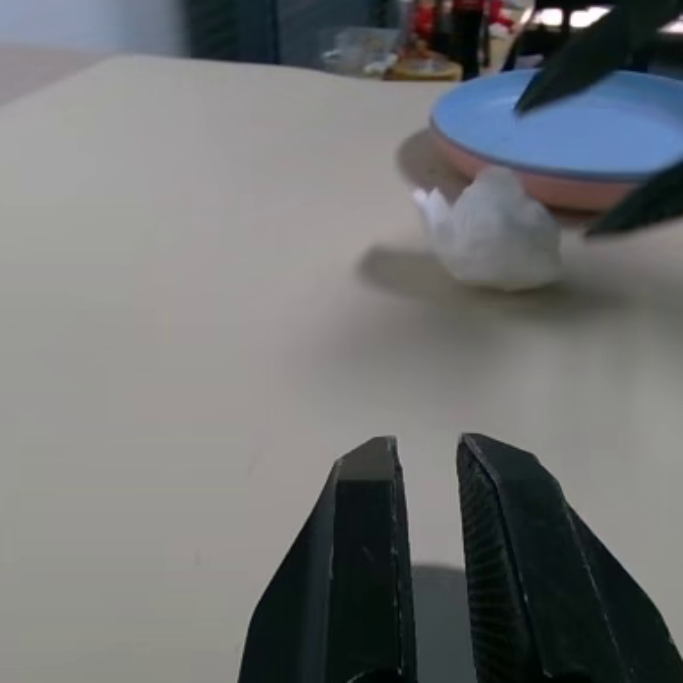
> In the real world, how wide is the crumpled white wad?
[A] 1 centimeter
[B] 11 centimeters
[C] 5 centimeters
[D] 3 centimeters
[C] 5 centimeters
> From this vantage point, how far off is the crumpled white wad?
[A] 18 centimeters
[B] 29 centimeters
[B] 29 centimeters
